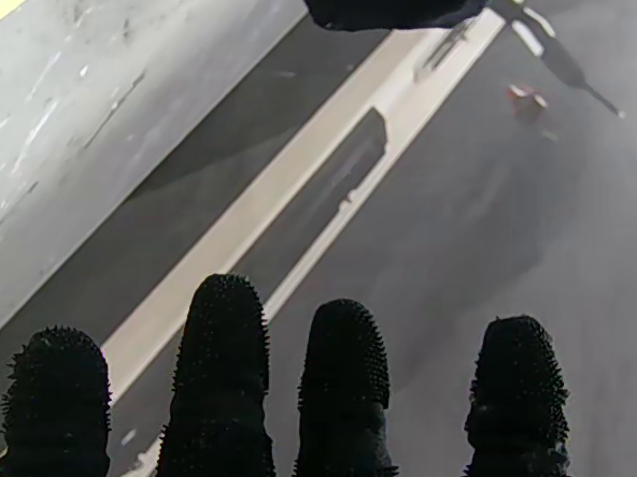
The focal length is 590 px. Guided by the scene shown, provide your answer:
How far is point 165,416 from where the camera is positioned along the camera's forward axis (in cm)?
50.2

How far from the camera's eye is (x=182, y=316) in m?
0.53

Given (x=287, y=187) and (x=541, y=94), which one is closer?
(x=287, y=187)

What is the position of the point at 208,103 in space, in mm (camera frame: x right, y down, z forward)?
(-105, -128, 584)

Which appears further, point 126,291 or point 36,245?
point 126,291

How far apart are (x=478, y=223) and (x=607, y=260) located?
193 mm

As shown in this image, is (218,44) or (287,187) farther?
(287,187)

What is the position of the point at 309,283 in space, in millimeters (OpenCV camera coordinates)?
(-9, 46, 589)

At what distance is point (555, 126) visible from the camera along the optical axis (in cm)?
77.7

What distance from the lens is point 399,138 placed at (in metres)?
0.68

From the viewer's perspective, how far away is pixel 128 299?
52.2 centimetres

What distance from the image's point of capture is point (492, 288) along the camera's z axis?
2.177ft

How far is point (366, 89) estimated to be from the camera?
0.69 m

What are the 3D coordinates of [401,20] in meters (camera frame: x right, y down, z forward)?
(0.036, -0.094, 0.266)

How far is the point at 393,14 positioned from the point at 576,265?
55.0cm

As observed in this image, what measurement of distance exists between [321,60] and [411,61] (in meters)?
0.12

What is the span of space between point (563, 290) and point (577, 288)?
0.02m

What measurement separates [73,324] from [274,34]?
355mm

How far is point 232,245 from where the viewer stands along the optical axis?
1.881 feet

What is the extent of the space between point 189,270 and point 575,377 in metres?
0.45

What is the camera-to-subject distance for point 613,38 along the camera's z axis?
2.868ft

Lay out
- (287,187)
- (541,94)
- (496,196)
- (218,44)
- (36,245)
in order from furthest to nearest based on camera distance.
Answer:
(541,94) → (496,196) → (287,187) → (218,44) → (36,245)

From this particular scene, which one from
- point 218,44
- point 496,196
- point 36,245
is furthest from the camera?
point 496,196
